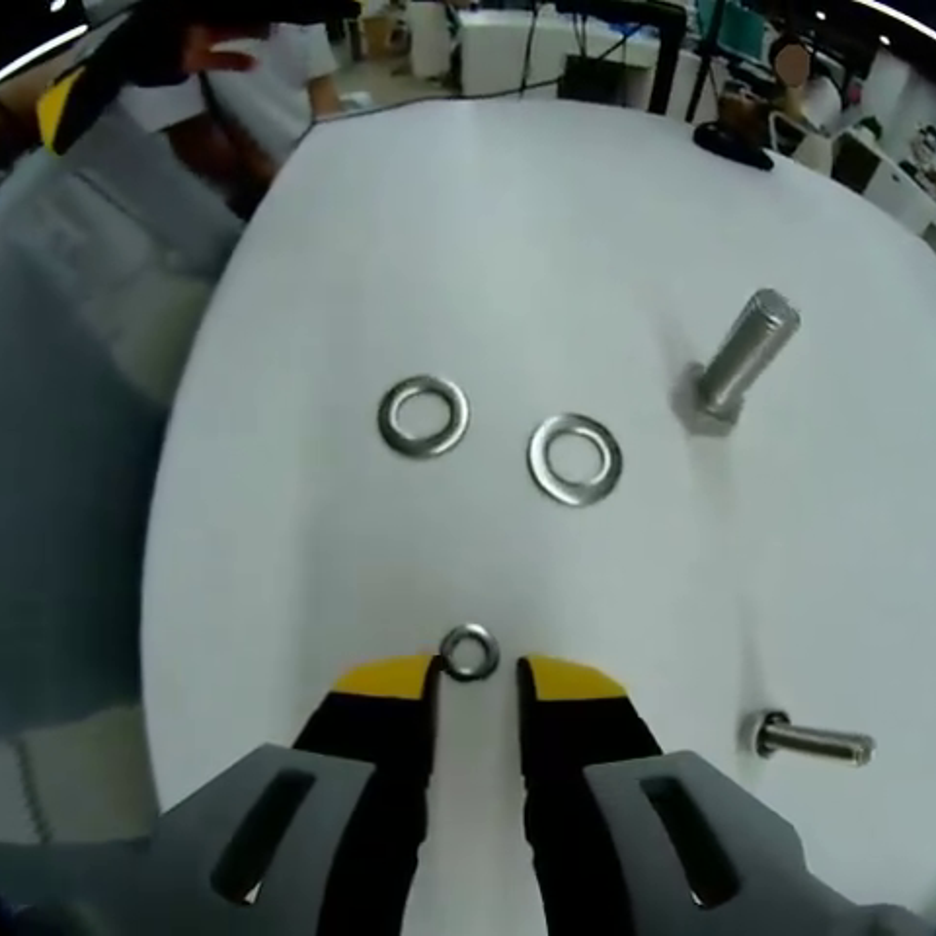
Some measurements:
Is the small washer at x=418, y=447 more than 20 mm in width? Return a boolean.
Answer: True
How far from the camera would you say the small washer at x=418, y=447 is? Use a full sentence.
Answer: The small washer at x=418, y=447 is at a depth of 6.0 in.
